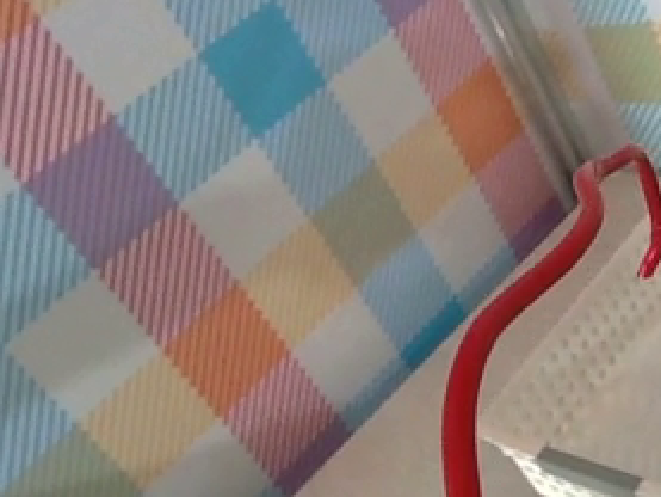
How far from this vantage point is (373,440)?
828 mm

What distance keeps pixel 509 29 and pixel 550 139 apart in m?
0.133

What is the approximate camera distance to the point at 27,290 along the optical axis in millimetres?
752

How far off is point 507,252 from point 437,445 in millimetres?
294

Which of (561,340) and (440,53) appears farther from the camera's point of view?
(440,53)

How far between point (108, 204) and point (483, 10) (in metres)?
0.412

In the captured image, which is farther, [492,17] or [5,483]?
[492,17]

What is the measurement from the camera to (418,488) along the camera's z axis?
74.5cm

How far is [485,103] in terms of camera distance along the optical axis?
3.147 feet

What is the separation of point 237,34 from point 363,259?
0.238 m

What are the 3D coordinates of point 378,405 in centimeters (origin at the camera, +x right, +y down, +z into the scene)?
(4.9, 15.6, 93.5)

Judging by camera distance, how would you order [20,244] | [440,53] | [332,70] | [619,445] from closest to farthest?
[619,445], [20,244], [332,70], [440,53]

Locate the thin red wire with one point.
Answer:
(466, 414)

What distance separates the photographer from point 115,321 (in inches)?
31.11

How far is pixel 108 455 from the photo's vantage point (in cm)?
80.1

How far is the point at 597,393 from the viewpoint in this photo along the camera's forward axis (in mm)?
696

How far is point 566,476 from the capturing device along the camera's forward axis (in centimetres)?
56.5

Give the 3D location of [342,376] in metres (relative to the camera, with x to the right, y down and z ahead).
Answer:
(0.013, 0.123, 0.908)
